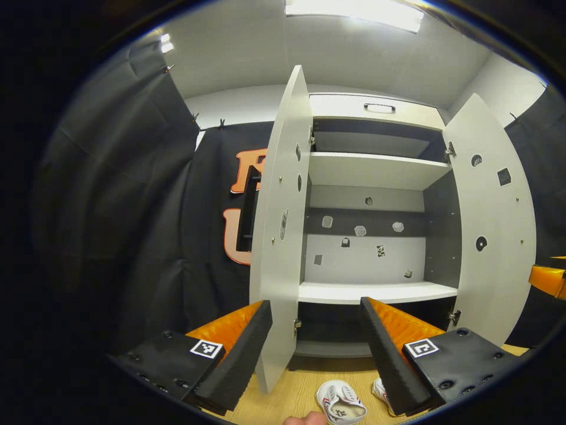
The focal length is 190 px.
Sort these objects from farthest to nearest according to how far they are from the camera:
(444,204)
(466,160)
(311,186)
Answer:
1. (311,186)
2. (444,204)
3. (466,160)

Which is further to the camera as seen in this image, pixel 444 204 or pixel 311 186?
pixel 311 186

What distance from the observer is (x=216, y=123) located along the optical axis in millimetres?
1206

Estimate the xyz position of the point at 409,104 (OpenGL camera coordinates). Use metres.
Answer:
(0.444, 0.470, -0.473)

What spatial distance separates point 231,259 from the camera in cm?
85.0

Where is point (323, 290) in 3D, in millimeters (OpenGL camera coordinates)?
(108, -254, -487)

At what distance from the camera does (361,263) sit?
59.1 cm

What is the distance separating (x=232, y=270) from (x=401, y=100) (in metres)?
1.103

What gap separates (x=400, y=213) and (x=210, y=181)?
0.932 metres

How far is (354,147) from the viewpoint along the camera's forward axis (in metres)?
0.659

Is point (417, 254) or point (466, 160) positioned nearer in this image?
point (466, 160)

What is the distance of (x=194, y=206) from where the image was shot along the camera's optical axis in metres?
0.945

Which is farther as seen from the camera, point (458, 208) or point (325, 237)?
point (325, 237)

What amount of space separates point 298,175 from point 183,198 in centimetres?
79.8

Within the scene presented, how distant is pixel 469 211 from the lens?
1.045 feet

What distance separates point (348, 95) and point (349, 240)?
61.1cm

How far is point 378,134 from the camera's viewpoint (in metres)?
0.553

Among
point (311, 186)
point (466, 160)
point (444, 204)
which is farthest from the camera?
point (311, 186)

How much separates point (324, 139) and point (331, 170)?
17.1cm

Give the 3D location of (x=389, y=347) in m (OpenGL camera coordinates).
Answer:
(0.050, -0.081, -0.061)

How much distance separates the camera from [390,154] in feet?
2.123

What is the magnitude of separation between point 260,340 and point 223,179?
949mm

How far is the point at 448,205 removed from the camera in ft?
1.383
